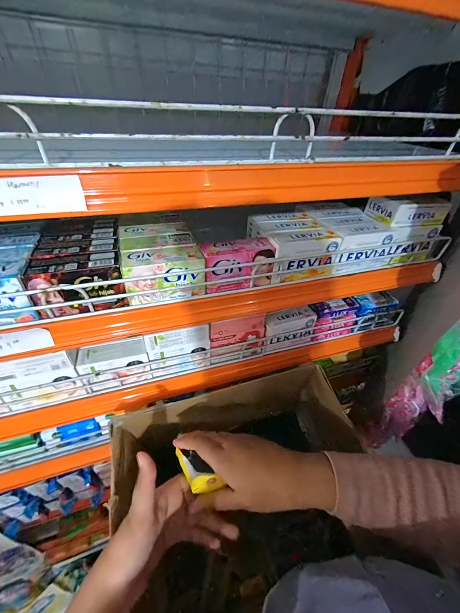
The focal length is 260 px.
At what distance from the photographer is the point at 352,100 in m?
0.549

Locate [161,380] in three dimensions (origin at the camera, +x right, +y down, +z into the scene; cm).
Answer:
(-10.9, 11.8, 41.4)

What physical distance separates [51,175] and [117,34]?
1.430 feet

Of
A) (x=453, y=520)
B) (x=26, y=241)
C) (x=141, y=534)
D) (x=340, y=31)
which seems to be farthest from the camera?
(x=340, y=31)

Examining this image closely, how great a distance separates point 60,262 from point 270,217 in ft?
0.907

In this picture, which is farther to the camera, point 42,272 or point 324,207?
point 324,207

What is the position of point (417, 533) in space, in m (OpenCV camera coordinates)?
(0.186, 0.225, 0.259)

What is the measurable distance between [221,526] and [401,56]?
29.92 inches

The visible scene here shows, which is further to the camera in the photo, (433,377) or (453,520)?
(433,377)

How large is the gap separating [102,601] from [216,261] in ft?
1.063

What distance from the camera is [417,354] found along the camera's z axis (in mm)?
569

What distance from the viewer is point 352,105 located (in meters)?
0.553

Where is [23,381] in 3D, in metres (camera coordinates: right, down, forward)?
(-0.265, 0.096, 0.335)

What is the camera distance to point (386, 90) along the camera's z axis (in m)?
0.489

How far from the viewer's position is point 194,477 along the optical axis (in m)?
0.290

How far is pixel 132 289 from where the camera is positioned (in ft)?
0.980

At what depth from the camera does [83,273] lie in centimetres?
27.3

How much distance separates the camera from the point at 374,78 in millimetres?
499

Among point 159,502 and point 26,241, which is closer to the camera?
point 159,502

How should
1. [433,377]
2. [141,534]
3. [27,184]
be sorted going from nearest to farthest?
[27,184]
[141,534]
[433,377]

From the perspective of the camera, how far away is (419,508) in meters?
0.268

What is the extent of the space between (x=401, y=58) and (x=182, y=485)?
739 millimetres

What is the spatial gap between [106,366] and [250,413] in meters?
0.277
